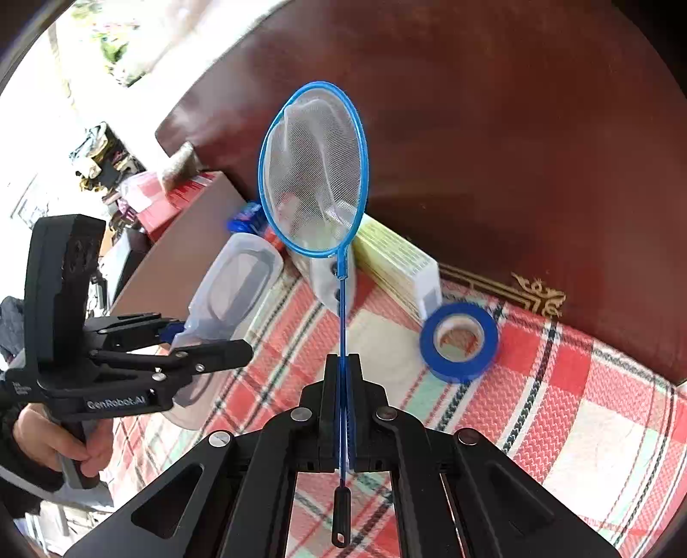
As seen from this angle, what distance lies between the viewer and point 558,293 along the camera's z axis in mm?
142

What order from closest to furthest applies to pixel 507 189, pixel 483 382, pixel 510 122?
pixel 510 122
pixel 507 189
pixel 483 382

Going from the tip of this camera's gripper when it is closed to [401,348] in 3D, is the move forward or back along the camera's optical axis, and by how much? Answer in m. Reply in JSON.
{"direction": "forward", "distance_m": 0.070}

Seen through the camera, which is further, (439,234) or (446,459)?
(439,234)

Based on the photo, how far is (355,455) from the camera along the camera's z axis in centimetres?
6.4

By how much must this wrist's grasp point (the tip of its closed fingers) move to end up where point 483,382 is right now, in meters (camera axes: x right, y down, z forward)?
(0.097, 0.026, 0.030)

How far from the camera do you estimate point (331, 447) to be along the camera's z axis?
0.066 meters

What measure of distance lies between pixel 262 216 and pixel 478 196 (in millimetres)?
270

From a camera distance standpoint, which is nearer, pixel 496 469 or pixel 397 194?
pixel 496 469

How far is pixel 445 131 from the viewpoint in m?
0.120

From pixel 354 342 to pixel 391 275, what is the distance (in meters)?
0.068

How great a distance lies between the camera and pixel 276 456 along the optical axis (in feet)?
0.186

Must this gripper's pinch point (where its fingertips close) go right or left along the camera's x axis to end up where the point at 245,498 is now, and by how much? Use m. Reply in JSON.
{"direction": "left", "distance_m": 0.022}

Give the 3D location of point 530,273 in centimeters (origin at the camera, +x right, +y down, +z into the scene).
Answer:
(13.1, -1.3, 15.1)

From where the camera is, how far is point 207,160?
0.335m

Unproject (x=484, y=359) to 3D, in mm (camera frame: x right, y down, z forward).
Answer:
(93, 43, 153)

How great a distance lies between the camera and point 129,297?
0.274m

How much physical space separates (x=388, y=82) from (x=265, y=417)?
0.891 feet

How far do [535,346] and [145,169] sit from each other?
1145mm

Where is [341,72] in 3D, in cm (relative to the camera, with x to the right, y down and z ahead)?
(0.0, -13.5, 12.2)

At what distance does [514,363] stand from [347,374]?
0.133 m

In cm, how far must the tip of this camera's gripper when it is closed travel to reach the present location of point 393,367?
7.7

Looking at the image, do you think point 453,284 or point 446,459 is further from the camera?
point 453,284

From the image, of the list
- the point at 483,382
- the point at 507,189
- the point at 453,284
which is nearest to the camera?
the point at 507,189

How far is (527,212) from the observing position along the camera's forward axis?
0.400 feet

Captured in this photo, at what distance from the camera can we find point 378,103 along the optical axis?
13.0 centimetres

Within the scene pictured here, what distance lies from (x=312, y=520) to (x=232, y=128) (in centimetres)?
37.8
